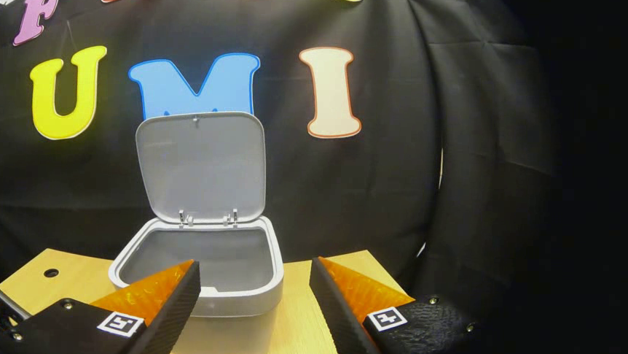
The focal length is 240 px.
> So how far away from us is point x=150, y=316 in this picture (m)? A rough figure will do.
0.06 m
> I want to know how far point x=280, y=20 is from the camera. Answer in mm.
521 mm
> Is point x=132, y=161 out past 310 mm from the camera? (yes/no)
yes
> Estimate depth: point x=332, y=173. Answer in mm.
678 mm
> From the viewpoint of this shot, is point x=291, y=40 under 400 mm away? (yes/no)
no
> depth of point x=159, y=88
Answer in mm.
449 mm
